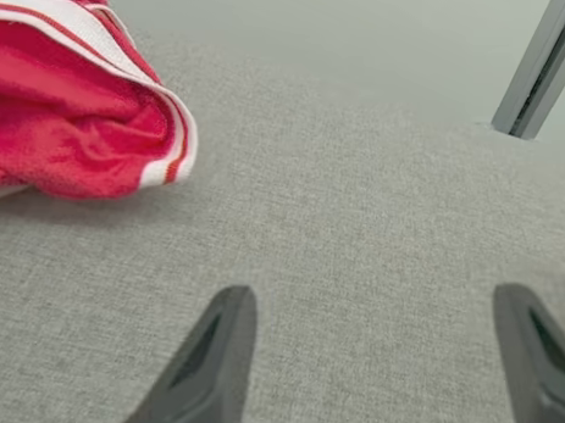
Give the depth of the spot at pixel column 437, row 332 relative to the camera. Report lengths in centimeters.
22.4 cm
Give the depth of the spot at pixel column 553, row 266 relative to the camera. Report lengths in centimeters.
27.7 cm
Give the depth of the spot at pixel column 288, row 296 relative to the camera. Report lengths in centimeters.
22.4 cm
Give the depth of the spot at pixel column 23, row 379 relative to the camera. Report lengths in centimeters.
18.0 cm
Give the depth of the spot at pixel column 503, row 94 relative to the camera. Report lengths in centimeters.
74.6 cm
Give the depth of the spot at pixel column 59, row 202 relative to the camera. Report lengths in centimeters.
24.0 cm
